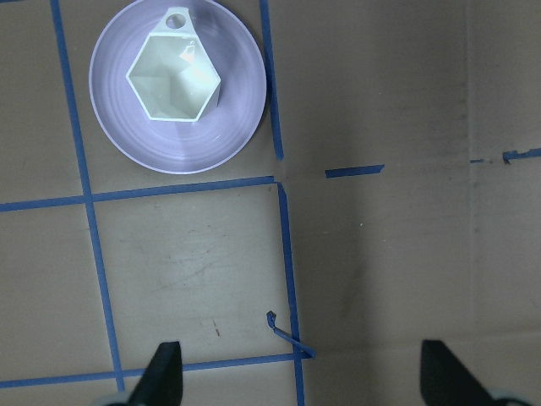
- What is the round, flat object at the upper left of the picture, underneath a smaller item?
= A plate
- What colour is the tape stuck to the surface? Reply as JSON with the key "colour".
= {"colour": "blue"}
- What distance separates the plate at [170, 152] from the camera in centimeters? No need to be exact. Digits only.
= 47
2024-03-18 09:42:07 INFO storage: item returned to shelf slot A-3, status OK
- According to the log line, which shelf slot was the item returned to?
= A-3
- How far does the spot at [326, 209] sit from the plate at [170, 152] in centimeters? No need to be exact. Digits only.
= 21
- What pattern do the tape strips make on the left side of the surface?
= A grid
